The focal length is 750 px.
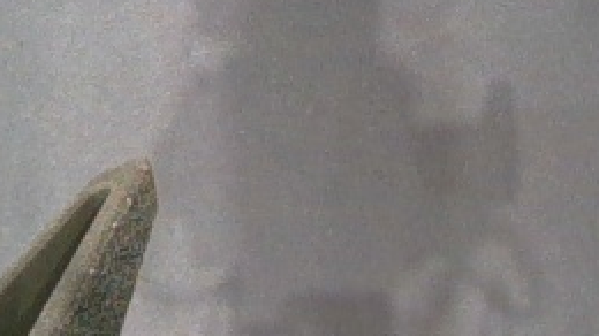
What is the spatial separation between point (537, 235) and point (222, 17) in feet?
0.47

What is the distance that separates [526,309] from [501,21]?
115 mm

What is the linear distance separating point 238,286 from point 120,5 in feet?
0.35

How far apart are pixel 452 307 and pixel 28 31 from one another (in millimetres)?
183

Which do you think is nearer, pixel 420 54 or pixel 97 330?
pixel 97 330

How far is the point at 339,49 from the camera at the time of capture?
26.4 cm

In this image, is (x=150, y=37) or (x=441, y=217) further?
(x=441, y=217)

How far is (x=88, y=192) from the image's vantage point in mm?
115

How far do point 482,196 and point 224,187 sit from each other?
97 millimetres

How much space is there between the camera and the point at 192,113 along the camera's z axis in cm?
26.7

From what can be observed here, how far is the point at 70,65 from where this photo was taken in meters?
0.26

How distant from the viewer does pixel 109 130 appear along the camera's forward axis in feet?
0.88

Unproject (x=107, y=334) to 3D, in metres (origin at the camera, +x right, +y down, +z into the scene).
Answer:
(-0.027, 0.024, 0.107)

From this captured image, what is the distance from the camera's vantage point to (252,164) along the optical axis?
273mm

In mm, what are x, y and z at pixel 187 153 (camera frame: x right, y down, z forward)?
(-39, -5, 270)

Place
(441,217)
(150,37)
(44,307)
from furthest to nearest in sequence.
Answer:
(441,217) → (150,37) → (44,307)

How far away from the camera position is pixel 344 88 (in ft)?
0.88

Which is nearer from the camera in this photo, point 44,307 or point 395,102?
point 44,307

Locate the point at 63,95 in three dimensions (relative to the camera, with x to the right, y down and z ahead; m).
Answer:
(-0.079, -0.024, 0.264)

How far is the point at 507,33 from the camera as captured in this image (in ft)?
0.87

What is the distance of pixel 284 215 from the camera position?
0.28 metres

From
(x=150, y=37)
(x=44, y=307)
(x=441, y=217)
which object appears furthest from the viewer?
(x=441, y=217)
